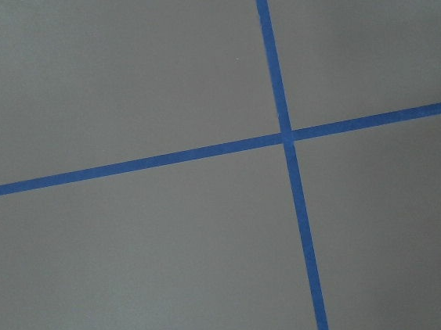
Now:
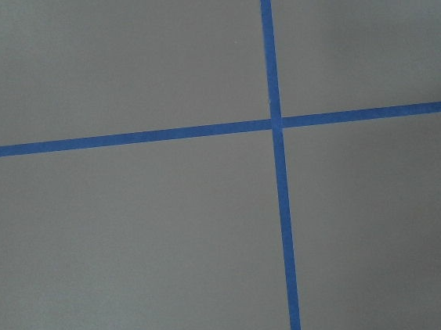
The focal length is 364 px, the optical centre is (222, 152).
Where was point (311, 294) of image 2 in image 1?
[339, 310]
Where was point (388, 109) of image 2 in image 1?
[403, 111]
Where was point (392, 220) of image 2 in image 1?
[419, 228]
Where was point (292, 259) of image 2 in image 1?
[316, 274]
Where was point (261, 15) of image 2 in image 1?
[261, 29]
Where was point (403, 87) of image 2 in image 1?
[417, 88]
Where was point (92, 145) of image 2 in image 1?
[105, 174]
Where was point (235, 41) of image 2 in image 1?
[237, 58]
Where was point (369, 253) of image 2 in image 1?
[397, 264]
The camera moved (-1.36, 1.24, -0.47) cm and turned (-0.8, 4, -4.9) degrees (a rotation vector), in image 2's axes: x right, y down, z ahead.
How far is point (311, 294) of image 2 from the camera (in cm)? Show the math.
Match in image 1: (339, 310)
Lens distortion: small
Without the rotation = (339, 310) rotated by (0.8, -4, 4.9) degrees = (298, 309)
Parallax in y = 309 - 294 = 15 px
Pixels from centre = 309 - 152 = 157 px
Depth = (focal length * move down - pixels from centre * move ahead) / parallax = (364 * 1.24 - 157 * (-0.47)) / 15 = (451.36 - (-73.79)) / 15 = 525.15 / 15 = 35.0 cm
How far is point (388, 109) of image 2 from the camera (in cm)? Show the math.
Match in image 1: (403, 111)
Lens distortion: small
Without the rotation = (403, 111) rotated by (0.8, -4, 4.9) degrees = (375, 121)
Parallax in x = 375 - 388 = -13 px
Pixels from centre = 375 - 222 = 153 px
Depth = (focal length * move right - pixels from centre * move ahead) / parallax = (364 * (-1.36) - 153 * (-0.47)) / (-13) = (-495.04 - (-71.91)) / (-13) = -423.13 / (-13) = 32.5 cm
